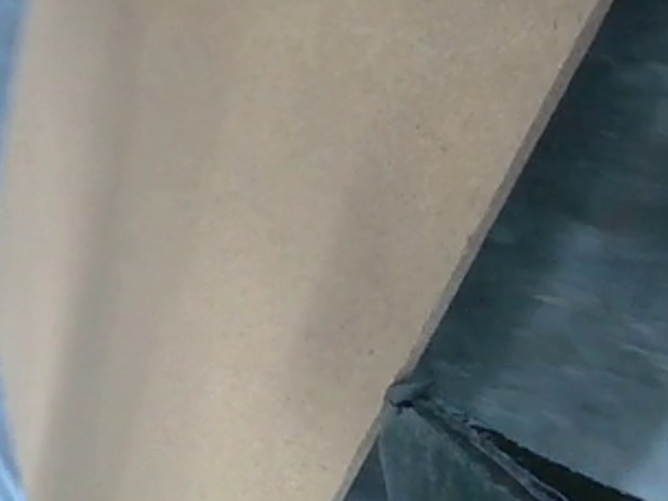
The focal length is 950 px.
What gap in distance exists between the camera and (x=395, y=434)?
146 mm

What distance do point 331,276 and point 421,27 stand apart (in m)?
0.05

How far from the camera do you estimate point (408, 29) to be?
166 millimetres

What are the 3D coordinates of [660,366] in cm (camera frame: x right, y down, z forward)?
(6.1, 2.3, 19.9)

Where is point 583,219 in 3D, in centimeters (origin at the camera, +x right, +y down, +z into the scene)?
(4.9, -0.6, 20.8)

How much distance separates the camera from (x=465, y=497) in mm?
117

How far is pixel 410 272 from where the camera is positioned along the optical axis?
16.1 cm

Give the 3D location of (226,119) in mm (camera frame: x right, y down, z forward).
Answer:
(-25, -30, 217)

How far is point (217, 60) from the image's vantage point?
0.22 meters

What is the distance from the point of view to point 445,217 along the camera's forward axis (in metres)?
0.15

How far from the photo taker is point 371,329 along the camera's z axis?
0.17 m

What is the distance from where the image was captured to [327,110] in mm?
184

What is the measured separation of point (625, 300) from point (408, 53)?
2.85 inches

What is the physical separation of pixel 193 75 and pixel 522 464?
14.9 cm

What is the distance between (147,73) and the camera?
0.26 metres
